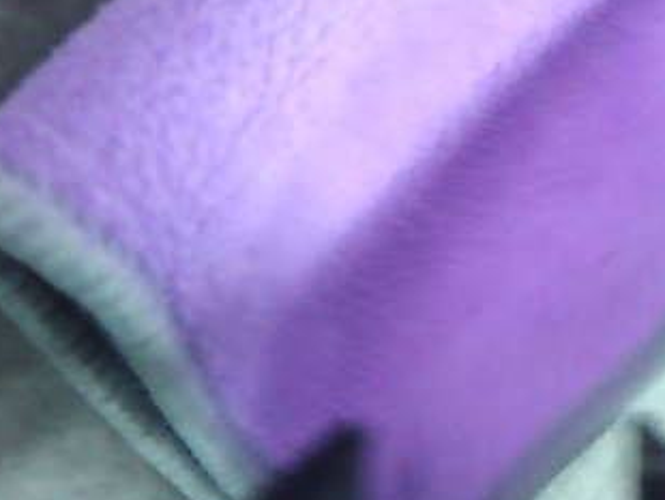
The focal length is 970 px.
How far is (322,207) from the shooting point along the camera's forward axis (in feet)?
0.406

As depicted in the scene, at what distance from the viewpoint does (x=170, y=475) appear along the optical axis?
5.57 inches

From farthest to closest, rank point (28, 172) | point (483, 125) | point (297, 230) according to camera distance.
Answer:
point (483, 125)
point (297, 230)
point (28, 172)

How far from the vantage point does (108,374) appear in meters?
0.127

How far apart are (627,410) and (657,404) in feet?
0.044

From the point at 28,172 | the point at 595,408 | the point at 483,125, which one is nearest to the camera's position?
the point at 28,172

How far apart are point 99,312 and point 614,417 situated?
14.4 cm

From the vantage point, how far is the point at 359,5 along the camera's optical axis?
119mm

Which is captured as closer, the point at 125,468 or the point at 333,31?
the point at 333,31

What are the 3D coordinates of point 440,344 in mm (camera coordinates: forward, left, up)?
(146, -16, -14)

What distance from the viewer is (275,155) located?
0.382ft

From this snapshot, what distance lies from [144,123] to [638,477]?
0.066m

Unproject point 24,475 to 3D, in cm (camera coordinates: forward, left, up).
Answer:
(13.2, 3.8, -2.8)

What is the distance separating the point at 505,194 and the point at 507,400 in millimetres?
36

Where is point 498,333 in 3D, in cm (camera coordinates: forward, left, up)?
(15.6, -2.7, -1.4)

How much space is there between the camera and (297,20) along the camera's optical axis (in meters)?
0.114

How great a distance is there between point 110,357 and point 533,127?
0.070 metres

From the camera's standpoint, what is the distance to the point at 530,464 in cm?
18.0

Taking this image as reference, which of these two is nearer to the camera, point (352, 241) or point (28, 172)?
point (28, 172)

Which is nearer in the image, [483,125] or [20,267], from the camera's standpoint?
[20,267]

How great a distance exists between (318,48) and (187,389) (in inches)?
1.66

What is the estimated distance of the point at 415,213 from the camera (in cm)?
13.7

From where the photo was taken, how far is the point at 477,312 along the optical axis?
0.150m
